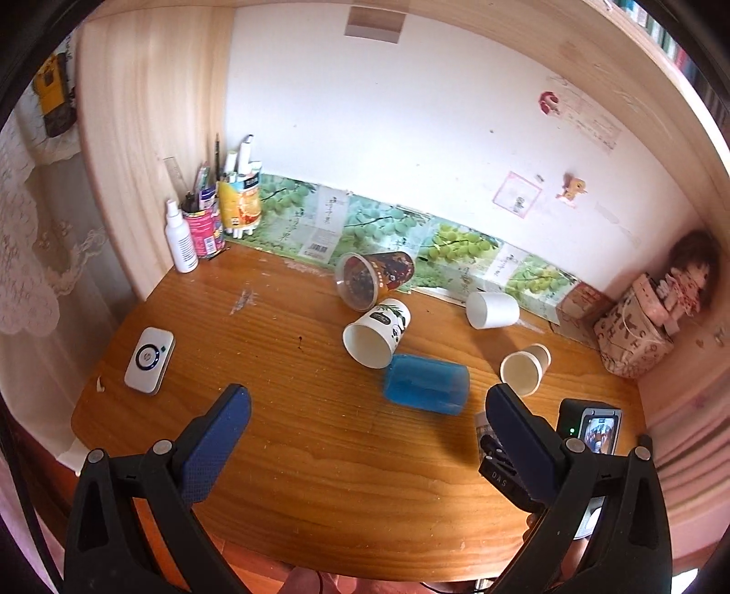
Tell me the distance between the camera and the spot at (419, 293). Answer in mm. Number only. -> 496
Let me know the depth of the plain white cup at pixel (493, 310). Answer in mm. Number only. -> 435
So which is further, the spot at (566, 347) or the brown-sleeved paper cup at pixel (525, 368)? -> spot at (566, 347)
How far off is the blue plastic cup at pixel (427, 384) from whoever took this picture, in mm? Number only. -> 322
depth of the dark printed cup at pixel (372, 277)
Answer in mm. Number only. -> 386
